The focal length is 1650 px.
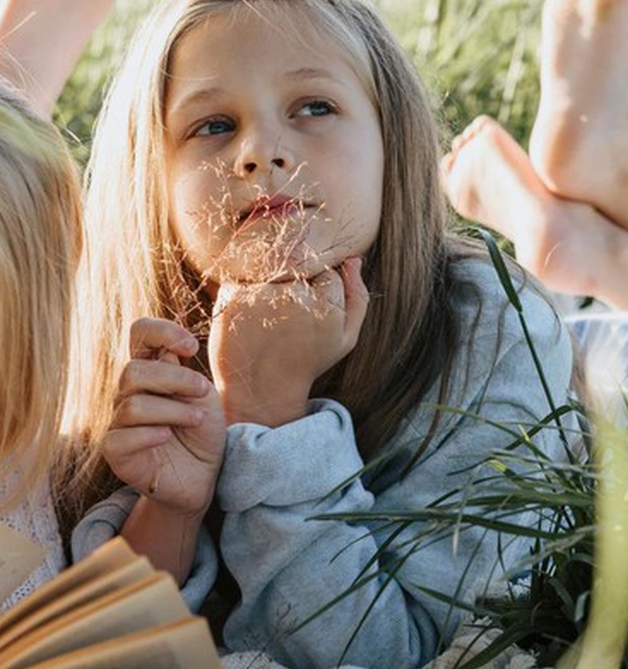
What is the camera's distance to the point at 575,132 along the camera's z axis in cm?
336

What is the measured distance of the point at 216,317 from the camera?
2.30m

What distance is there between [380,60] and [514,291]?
0.70 meters

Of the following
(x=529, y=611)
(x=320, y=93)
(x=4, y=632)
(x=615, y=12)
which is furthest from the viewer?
(x=615, y=12)

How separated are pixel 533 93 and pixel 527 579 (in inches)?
98.6

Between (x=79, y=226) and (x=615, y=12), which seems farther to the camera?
(x=615, y=12)

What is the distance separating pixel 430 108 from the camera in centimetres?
275

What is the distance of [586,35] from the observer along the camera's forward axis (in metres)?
3.41

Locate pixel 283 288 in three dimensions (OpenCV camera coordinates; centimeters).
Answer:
(-4, -6, 227)

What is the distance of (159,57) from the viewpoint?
256 centimetres

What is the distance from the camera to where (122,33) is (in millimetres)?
4505

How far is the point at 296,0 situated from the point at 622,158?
1023mm

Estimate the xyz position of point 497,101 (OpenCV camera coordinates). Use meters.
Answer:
(0.48, -0.62, 4.42)

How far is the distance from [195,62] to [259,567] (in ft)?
2.64

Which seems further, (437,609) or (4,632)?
(437,609)

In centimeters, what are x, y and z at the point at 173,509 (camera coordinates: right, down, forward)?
(-19, 23, 221)

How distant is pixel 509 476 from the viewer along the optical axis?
1863mm

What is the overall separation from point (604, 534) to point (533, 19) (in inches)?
115

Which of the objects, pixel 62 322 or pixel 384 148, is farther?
pixel 384 148

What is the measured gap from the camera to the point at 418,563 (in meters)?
2.19

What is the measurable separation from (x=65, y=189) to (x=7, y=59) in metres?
1.16

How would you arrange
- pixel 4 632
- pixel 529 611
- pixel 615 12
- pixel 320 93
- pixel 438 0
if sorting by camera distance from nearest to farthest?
1. pixel 4 632
2. pixel 529 611
3. pixel 320 93
4. pixel 615 12
5. pixel 438 0

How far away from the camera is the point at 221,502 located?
2.22 metres
